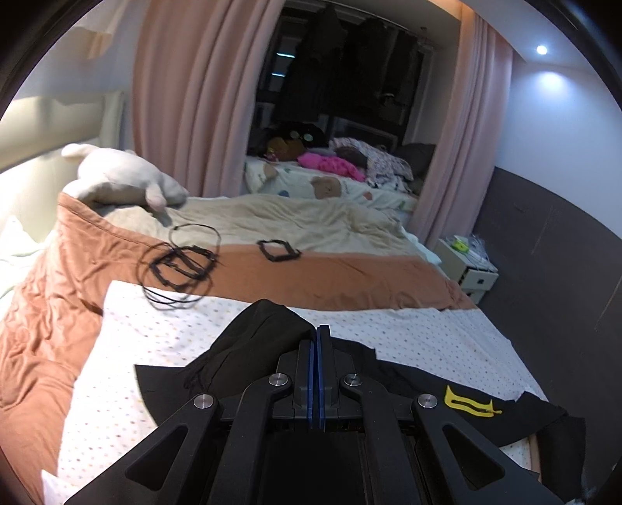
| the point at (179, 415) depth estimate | 0.06 m. |
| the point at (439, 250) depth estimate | 1.55 m. |
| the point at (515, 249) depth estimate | 1.27 m. |
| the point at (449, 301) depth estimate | 0.79 m. |
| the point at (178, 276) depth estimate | 0.55 m. |
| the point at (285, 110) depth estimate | 1.42 m. |
